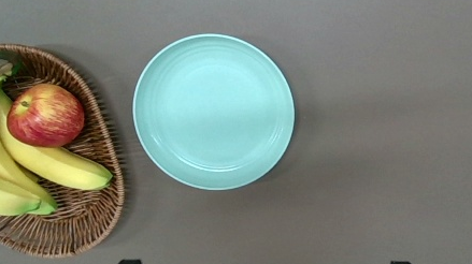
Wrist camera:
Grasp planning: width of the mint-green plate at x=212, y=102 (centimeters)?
The mint-green plate at x=212, y=102 is approximately 19.7 cm in width.
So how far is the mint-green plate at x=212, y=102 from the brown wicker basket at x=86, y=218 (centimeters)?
The distance of the mint-green plate at x=212, y=102 from the brown wicker basket at x=86, y=218 is about 23.2 cm.
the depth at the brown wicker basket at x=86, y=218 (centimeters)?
From where the picture was taken, the brown wicker basket at x=86, y=218 is about 55.2 cm away.
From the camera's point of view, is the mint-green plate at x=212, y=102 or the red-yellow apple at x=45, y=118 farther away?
Of the red-yellow apple at x=45, y=118 and the mint-green plate at x=212, y=102, the one farther from the camera is the mint-green plate.
